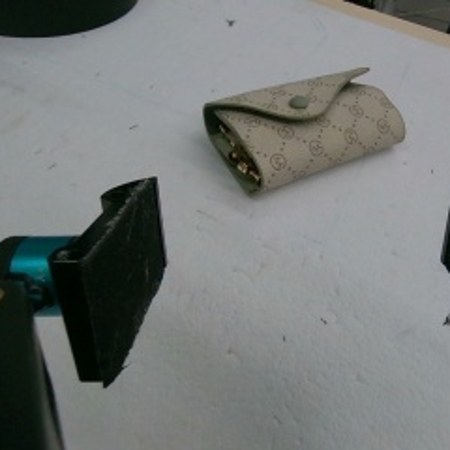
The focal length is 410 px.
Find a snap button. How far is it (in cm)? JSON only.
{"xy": [297, 102], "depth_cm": 21.6}
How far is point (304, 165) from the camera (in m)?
0.215
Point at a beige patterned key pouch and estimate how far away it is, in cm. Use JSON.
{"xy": [293, 128], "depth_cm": 21.4}
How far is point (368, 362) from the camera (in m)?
0.167
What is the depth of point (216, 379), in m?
0.156
